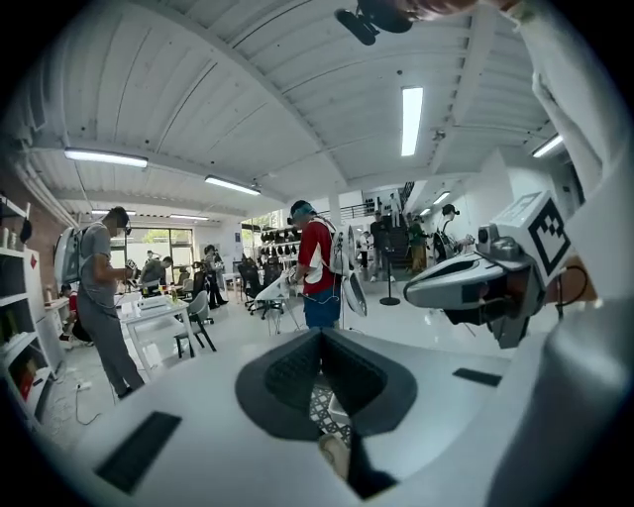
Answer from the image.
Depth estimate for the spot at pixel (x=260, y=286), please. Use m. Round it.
Approx. 3.06 m
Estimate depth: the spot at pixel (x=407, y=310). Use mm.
Approx. 2284 mm
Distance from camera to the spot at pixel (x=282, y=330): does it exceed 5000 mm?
No
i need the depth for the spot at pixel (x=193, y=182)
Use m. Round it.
Approx. 2.45 m
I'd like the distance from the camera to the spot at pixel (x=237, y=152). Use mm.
Approx. 1987 mm
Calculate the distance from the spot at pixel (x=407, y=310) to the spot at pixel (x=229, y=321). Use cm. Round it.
Approx. 326 cm
